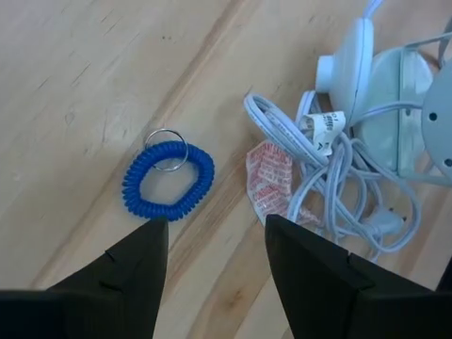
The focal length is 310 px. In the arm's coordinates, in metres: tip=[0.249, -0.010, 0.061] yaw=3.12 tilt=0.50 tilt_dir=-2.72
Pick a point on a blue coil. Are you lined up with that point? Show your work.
Blue coil: pixel (169, 150)
Spot straight below the gripper: (153, 190)
Error right in the image: about 0.007 m
Error up in the image: about 0.023 m
Image right, in the arm's axes = (cos(yaw), sin(yaw)) = (cos(3.12), sin(3.12)) = (-1.000, 0.022)
Image up, in the arm's axes = (-sin(yaw), cos(yaw)) = (-0.022, -1.000)
Move = error right * image right + error up * image up = 0.007 * (-1.000, 0.022) + 0.023 * (-0.022, -1.000) = (-0.008, -0.023) m
New position = tip + move = (0.249, -0.010) + (-0.008, -0.023) = (0.241, -0.033) m
Length of the move = sqrt((-0.008)^2 + (-0.023)^2) = 0.024 m
Lined up (within 0.02 m)? 0.024 >= 0.02, so no
